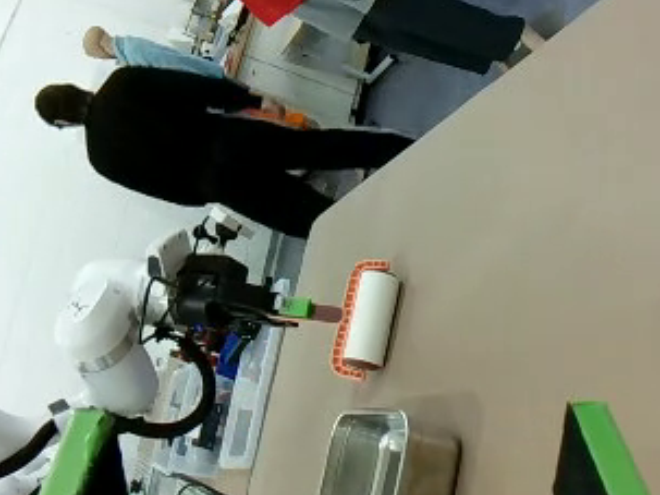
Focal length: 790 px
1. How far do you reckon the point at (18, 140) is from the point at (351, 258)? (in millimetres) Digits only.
3006
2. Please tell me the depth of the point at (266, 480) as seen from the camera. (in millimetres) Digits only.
1142
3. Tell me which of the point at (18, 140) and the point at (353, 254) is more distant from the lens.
point at (18, 140)
